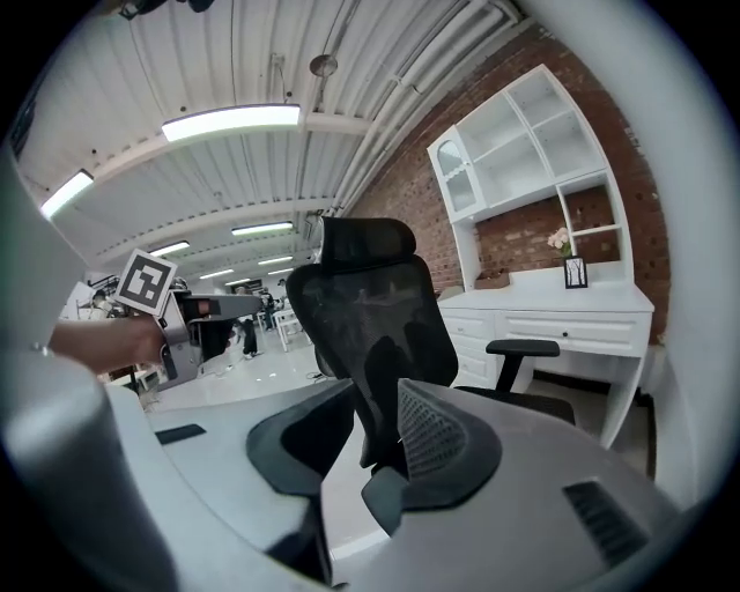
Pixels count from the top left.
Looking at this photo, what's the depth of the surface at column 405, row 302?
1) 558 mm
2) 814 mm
1
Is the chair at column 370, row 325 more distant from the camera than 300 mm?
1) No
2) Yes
2
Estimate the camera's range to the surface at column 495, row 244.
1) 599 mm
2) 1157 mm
2
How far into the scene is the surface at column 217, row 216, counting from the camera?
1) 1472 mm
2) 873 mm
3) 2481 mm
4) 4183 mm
3
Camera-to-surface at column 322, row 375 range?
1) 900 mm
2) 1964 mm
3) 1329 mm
2
